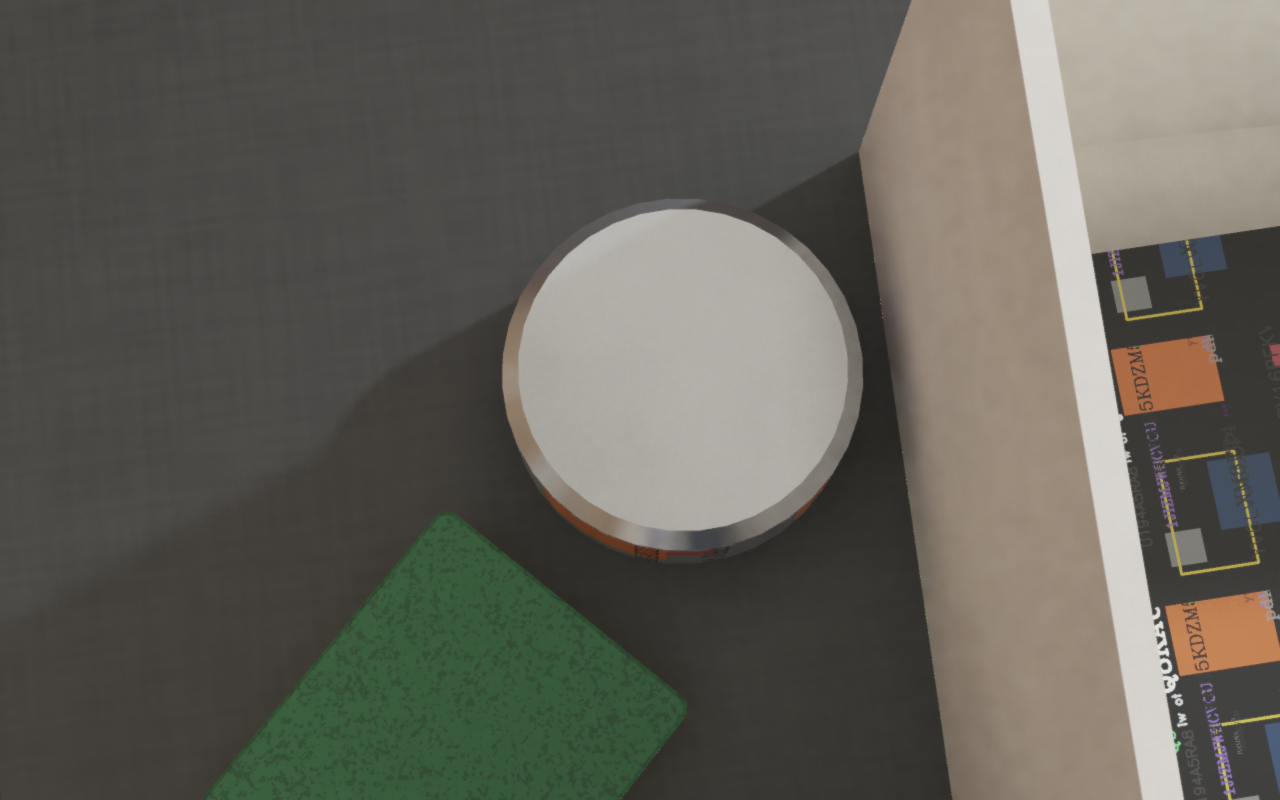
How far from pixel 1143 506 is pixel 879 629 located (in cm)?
7.0

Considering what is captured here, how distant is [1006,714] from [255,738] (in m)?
0.168

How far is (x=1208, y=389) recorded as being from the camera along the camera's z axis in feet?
1.434

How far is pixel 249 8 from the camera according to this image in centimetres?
47.8

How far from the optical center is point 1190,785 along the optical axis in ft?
1.371

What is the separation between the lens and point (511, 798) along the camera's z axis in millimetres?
408

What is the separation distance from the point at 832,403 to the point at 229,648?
0.521ft

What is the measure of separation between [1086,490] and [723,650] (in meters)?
0.175

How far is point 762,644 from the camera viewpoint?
44.4 cm

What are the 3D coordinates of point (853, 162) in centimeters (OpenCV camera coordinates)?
(5.5, -6.2, 46.9)

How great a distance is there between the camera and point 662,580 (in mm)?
447

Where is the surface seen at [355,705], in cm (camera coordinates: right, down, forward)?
(-6.5, 7.0, 41.2)

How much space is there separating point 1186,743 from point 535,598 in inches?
6.09

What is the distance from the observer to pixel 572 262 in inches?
16.81

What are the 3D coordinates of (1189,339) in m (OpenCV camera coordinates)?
(0.133, -0.015, 0.440)

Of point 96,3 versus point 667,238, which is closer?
point 667,238

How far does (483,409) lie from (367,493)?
36 mm

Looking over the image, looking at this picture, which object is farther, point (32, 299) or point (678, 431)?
point (32, 299)

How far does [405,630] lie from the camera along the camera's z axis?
1.364ft

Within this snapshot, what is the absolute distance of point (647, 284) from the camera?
426mm
